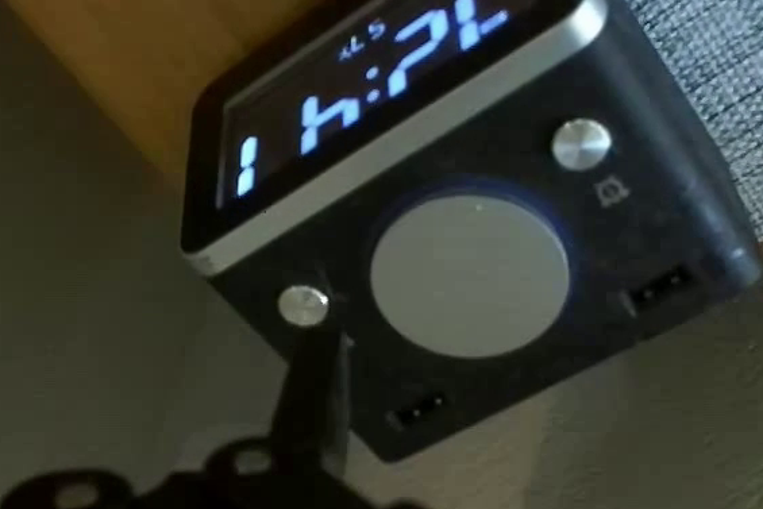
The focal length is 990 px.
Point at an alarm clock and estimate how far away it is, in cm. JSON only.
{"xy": [424, 177], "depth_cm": 19.1}
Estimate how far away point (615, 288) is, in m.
0.199
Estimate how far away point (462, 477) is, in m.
0.389
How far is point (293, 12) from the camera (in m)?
0.240
